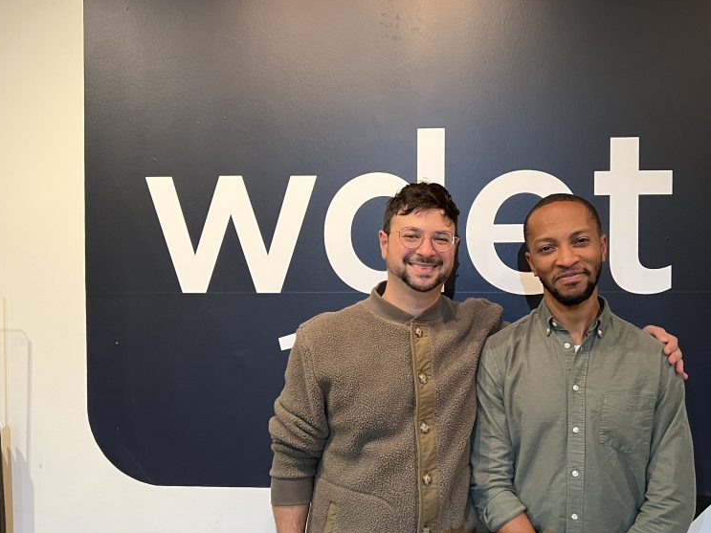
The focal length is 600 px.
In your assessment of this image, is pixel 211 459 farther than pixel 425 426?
Yes

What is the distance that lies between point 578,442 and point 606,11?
1243 mm

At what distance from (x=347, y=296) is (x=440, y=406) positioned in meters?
0.59

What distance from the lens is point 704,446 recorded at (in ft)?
5.68

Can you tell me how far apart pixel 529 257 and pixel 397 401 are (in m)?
0.45

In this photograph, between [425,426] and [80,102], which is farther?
[80,102]

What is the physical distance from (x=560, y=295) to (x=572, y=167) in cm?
62

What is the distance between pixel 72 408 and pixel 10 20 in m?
1.24

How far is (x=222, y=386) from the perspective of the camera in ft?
6.18

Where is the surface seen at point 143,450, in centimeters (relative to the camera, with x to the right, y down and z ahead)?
(-67, 58, 192)

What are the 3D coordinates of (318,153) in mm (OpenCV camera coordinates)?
(-112, -341, 1845)

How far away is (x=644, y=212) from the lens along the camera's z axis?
174 cm

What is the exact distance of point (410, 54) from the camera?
181 cm

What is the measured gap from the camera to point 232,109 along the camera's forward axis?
1871 mm

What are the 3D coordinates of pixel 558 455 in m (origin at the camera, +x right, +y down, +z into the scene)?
(0.43, 0.41, 1.27)

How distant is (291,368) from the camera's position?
1403 mm

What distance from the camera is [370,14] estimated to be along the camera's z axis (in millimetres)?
1819

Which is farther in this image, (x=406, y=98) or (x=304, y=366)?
(x=406, y=98)

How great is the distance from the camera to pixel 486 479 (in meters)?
1.30

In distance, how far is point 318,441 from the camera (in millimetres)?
1385

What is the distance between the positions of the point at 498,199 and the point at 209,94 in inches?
36.7
